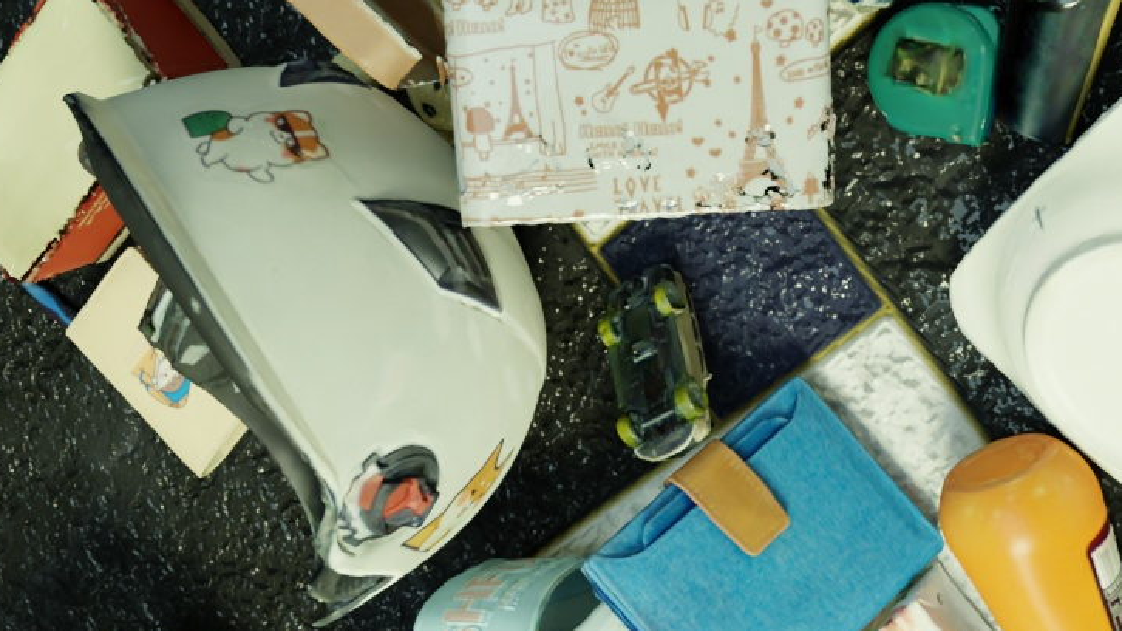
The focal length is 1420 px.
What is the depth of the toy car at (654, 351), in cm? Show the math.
Opposite edges: (638, 273), (674, 458)
Physical span ≈ 8.4 cm
Apparent span = √((674 − 638)² + (458 − 273)²) = 188 px
Depth = focal length × physical span ÷ apparent span = 1420 × 8.4 ÷ 188 = 63.4 cm
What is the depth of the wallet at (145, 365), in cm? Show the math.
Opposite edges: (96, 287), (238, 442)
Physical span ≈ 11.7 cm
Apparent span = √((238 − 96)² + (442 − 287)²) = 210 px
Depth = focal length × physical span ÷ apparent span = 1420 × 11.7 ÷ 210 = 79.1 cm
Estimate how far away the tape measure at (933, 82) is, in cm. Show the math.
Opposite edges: (947, 2), (947, 142)
Physical span ≈ 5.6 cm
Apparent span = 142 − 2 = 140 px
Depth = focal length × physical span ÷ apparent span = 1420 × 5.6 ÷ 140 = 56.8 cm
